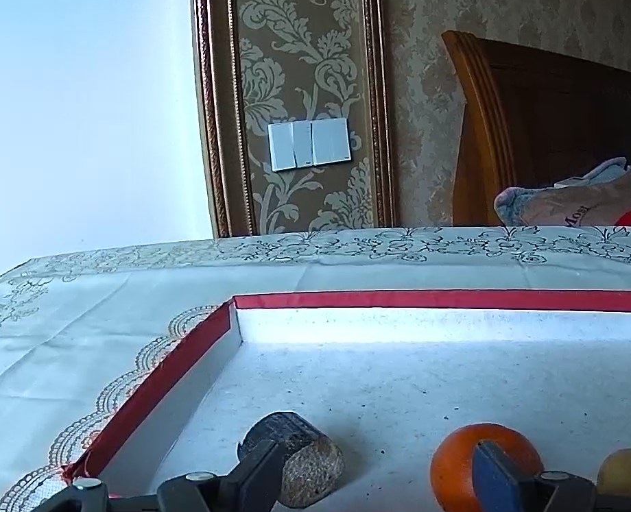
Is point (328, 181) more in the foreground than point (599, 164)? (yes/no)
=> Yes.
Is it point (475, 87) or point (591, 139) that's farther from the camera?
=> point (591, 139)
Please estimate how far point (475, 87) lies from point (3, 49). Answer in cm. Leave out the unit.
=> 101.3
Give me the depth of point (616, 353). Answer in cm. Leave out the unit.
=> 27.8
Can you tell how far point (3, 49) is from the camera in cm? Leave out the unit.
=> 71.9
